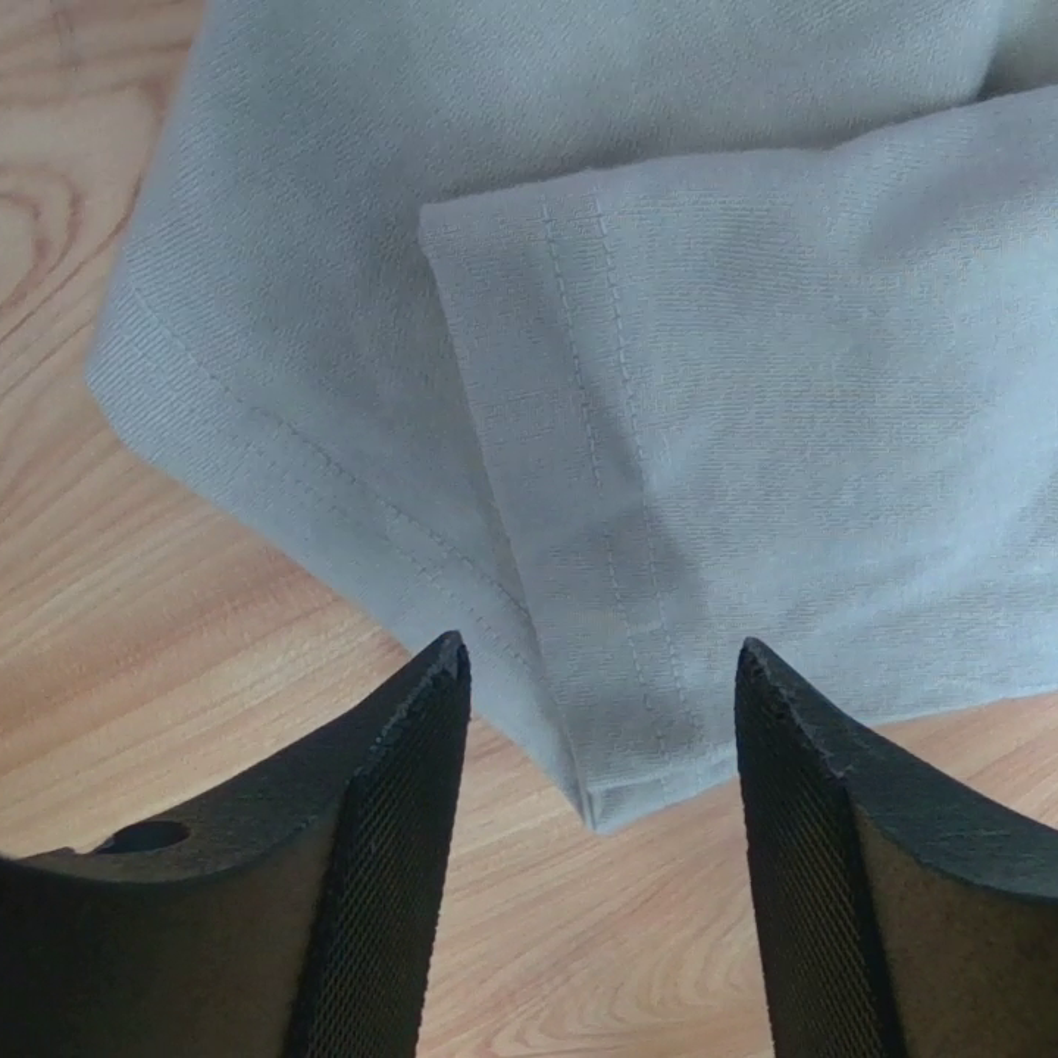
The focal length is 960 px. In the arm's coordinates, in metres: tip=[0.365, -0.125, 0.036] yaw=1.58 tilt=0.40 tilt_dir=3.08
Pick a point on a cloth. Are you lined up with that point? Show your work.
Cloth: pixel (998, 401)
Where the gripper would land: (597, 603)
Offset right in the picture ≈ 0.062 m
Offset up in the picture ≈ 0.037 m
Picture right, in the arm's axes = (cos(yaw), sin(yaw)) = (cos(1.58), sin(1.58)) = (-0.009, 1.000)
Picture up, in the arm's axes = (-sin(yaw), cos(yaw)) = (-1.000, -0.009)
Move = offset right × picture right + offset up × picture up = 0.062 × (-0.009, 1.000) + 0.037 × (-1.000, -0.009) = (-0.038, 0.062) m
New position = tip + move = (0.365, -0.125) + (-0.038, 0.062) = (0.327, -0.063) m
Distance to move = √((-0.038)² + 0.062²) = 0.073 m
Lined up (within 0.02 m)? 0.073 ≥ 0.02, so no
